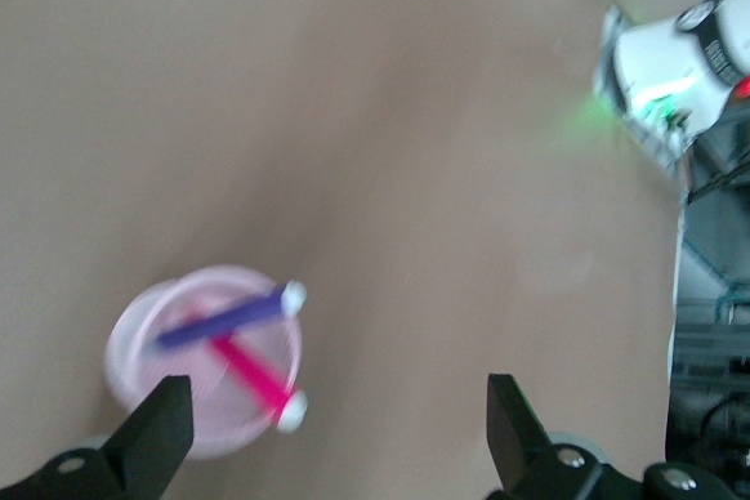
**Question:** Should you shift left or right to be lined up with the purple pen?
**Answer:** left

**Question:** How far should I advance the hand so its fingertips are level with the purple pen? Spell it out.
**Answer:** four inches

